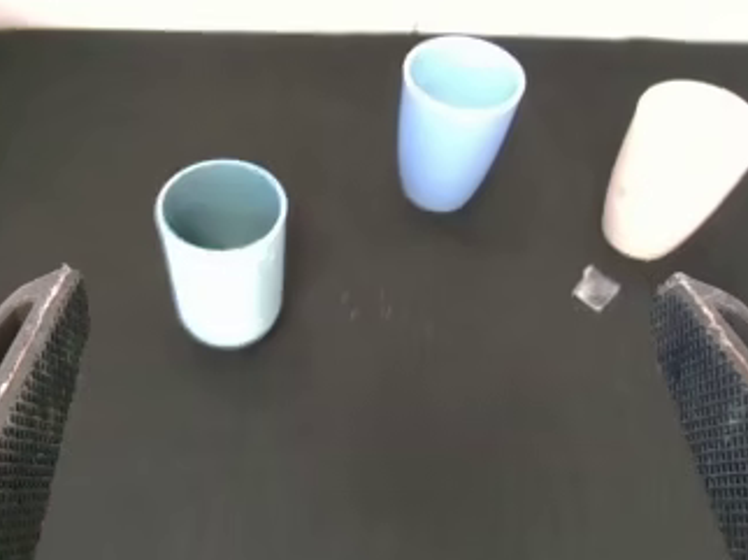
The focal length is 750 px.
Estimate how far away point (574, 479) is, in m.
0.430
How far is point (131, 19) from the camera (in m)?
0.682
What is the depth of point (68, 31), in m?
0.684
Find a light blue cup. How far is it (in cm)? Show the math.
Pixel: (461, 73)
Endpoints: (454, 209), (466, 38)
Size in the image = √((466 − 454)² + (209 − 38)²) = 171 px
Actual size ≈ 11.5 cm
Depth = focal length × actual size / size in the image = 750 × 11.5 / 171 = 50.4 cm
